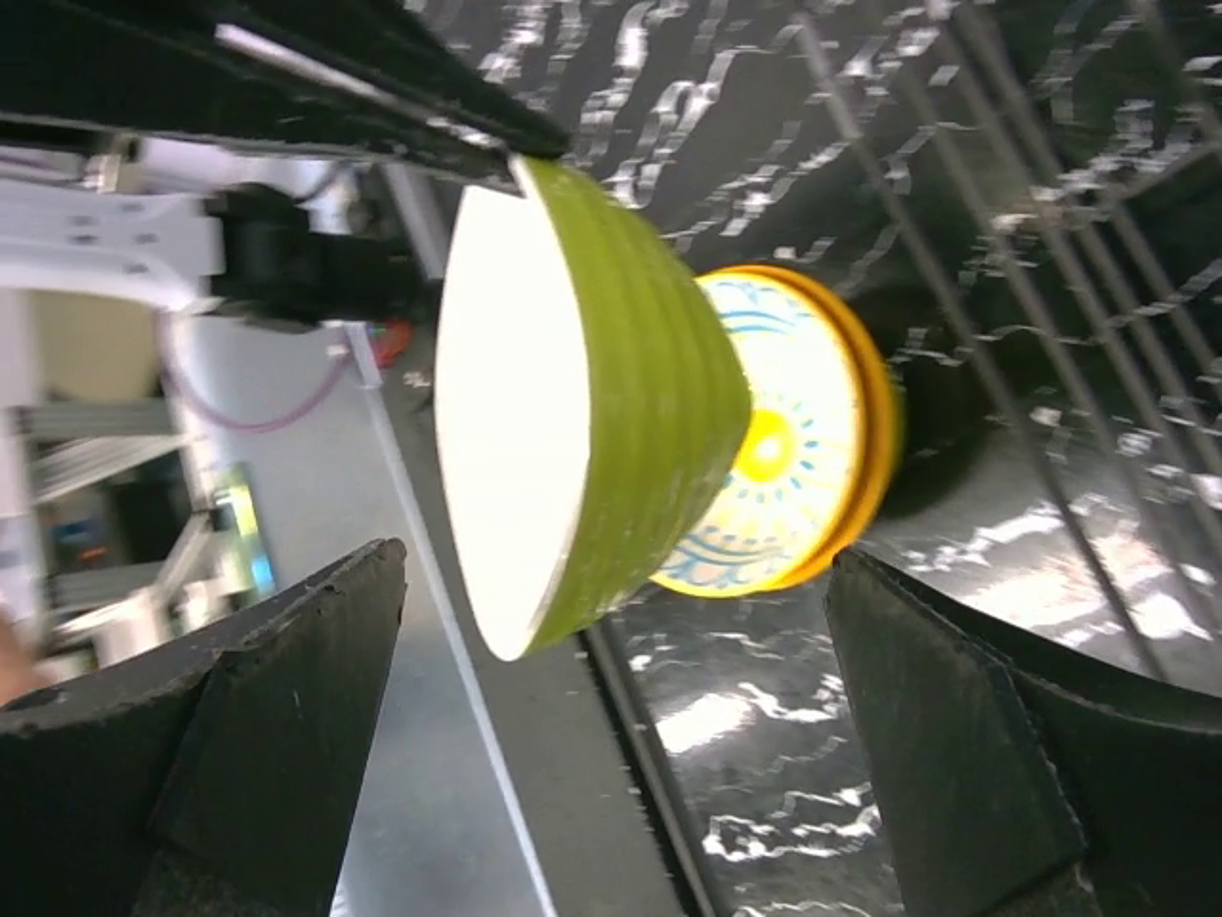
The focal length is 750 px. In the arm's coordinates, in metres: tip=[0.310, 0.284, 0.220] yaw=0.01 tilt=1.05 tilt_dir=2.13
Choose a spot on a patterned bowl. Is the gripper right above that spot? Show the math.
Patterned bowl: at (804, 486)
Spot straight below the gripper: (609, 564)
Gap right in the picture ≈ -0.046 m (as if seen from straight overhead; perspective puts the point's pixel right of the landing spot)
Gap up in the picture ≈ 0.005 m
Picture right, in the arm's axes = (cos(yaw), sin(yaw)) = (cos(0.01), sin(0.01)) = (1.000, 0.010)
Picture up, in the arm's axes = (-sin(yaw), cos(yaw)) = (-0.010, 1.000)
Move = gap right × picture right + gap up × picture up = -0.046 × (1.000, 0.010) + 0.005 × (-0.010, 1.000) = (-0.046, 0.005) m
New position = tip + move = (0.310, 0.284) + (-0.046, 0.005) = (0.264, 0.289) m
Length of the move = √((-0.046)² + 0.005²) = 0.046 m
Lined up (within 0.02 m)? 0.046 ≥ 0.02, so no
